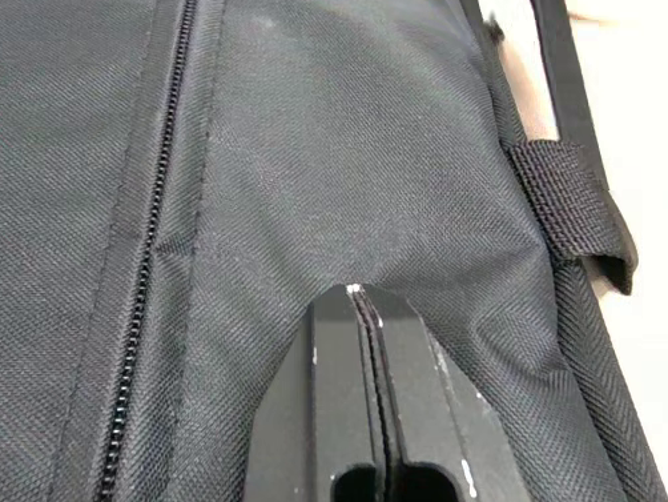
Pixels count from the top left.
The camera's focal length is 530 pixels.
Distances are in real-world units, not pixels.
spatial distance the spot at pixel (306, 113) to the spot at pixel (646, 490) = 9.9 centimetres
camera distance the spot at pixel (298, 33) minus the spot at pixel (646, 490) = 4.5 centimetres
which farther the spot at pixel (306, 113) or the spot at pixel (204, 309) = The spot at pixel (306, 113)
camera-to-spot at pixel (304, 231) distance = 10.7 centimetres
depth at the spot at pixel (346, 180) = 11.5 centimetres
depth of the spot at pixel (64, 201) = 10.0 centimetres
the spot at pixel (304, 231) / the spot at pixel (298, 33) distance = 5.9 centimetres
